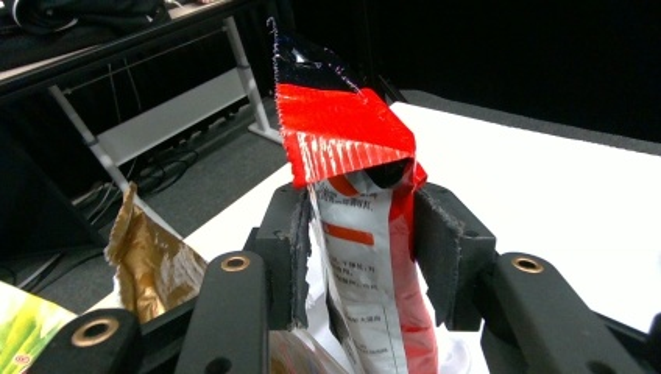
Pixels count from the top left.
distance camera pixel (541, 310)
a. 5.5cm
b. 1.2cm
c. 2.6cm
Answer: a. 5.5cm
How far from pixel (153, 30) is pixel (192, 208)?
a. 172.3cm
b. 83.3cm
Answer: b. 83.3cm
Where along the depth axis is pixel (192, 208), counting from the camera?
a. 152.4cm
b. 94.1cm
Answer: a. 152.4cm
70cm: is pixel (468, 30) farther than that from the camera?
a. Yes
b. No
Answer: a. Yes
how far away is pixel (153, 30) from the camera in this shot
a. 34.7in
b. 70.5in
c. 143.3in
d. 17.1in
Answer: a. 34.7in
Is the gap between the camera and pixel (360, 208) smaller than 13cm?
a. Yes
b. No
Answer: a. Yes
